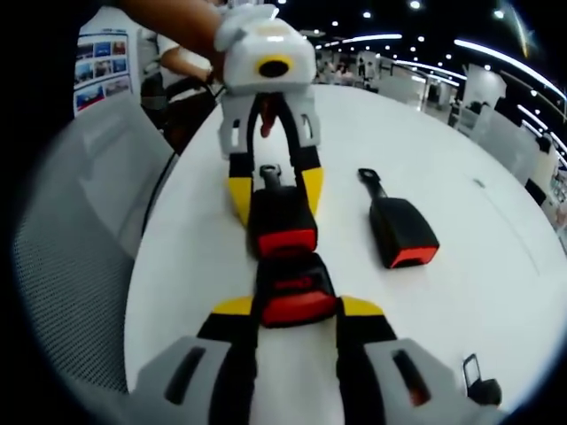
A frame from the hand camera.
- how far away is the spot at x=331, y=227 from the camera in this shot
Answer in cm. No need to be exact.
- 18 cm.
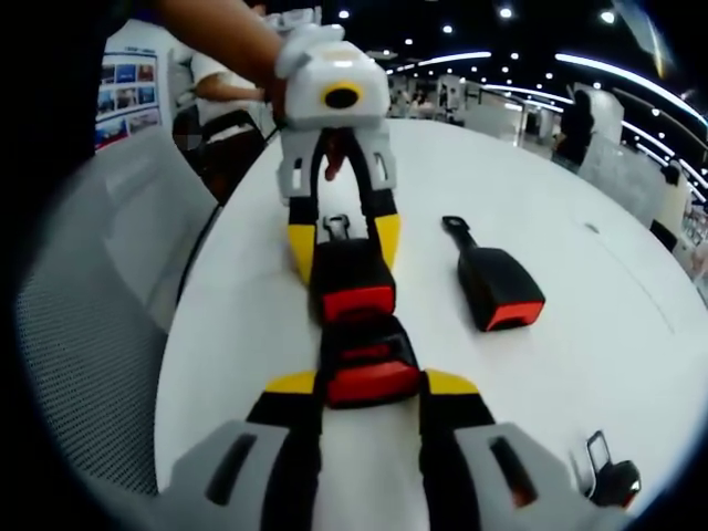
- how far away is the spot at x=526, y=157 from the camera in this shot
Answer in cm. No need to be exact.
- 67 cm.
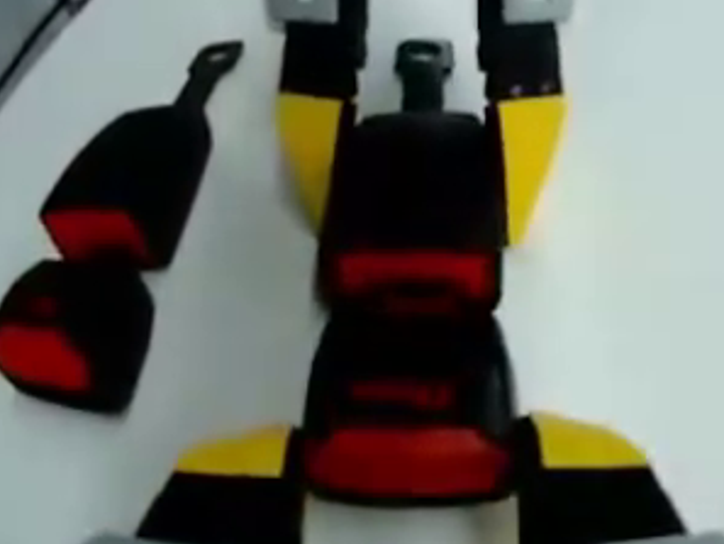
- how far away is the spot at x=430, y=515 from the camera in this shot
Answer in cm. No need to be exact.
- 12 cm.
